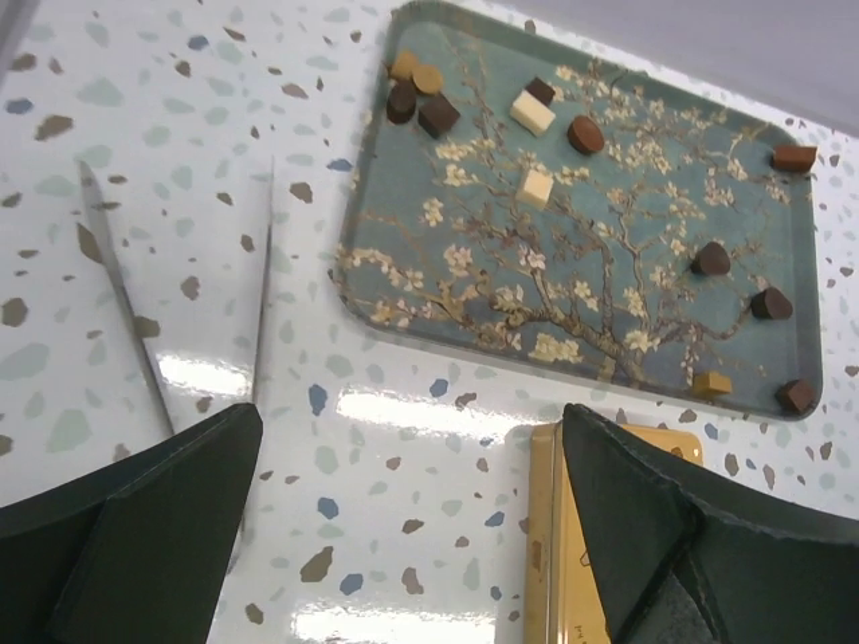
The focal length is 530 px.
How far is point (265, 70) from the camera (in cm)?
41.5
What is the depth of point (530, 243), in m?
0.436
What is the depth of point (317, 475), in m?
0.354
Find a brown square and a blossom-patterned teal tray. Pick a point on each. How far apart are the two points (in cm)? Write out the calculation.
Brown square: pixel (436, 117), depth ≈ 42.4 cm
Blossom-patterned teal tray: pixel (580, 287), depth ≈ 43.9 cm
Offset across the image ≈ 18.3 cm
Depth offset = 43.9 - 42.4 = 1.5 cm
Total distance = √(offset across the image² + depth offset²) = √(18.3² + 1.5²) = 18.4 cm
